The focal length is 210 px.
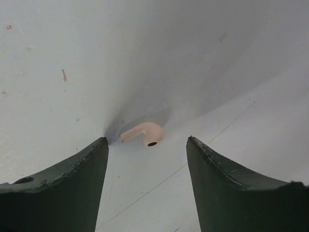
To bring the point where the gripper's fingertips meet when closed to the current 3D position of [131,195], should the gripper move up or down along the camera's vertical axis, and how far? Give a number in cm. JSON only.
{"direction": "down", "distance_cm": 5.1}

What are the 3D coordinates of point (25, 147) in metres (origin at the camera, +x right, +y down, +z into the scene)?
(-0.086, 0.021, 0.135)

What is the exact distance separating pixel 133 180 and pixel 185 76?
9.4 cm

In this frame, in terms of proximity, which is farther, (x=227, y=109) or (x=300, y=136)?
(x=300, y=136)

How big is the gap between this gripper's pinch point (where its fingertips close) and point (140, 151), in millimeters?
19

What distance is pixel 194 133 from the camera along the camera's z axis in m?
0.172

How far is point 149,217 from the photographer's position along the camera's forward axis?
197 mm

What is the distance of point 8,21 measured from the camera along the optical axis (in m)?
0.106

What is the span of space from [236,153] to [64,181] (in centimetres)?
16.6

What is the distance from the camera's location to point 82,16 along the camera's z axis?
11.5 centimetres

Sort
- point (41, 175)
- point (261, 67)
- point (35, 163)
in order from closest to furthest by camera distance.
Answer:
point (41, 175) → point (35, 163) → point (261, 67)

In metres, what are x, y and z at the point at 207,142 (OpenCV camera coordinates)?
(0.046, 0.023, 0.181)

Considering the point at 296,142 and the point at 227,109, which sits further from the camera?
the point at 296,142

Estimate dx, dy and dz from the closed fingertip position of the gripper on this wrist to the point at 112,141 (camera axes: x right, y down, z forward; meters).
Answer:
(-0.025, 0.001, 0.003)

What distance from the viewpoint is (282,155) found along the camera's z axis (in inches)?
8.58

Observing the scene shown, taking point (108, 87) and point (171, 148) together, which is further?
point (171, 148)

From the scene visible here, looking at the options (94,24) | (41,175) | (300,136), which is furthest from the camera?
(300,136)

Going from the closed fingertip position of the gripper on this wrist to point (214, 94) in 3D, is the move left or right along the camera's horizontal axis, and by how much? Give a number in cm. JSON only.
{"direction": "right", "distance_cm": 5.3}

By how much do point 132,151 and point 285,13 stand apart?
0.153m

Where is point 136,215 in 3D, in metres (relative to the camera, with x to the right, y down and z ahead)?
(-0.017, 0.092, 0.190)

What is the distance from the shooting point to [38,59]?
0.384 feet

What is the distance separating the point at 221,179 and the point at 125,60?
0.298 ft

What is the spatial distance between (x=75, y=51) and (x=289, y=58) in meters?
0.165

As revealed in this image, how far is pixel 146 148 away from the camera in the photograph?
16.4 centimetres

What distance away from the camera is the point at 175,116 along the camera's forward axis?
160mm

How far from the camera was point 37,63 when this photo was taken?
0.118 meters

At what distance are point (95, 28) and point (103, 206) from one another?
140mm
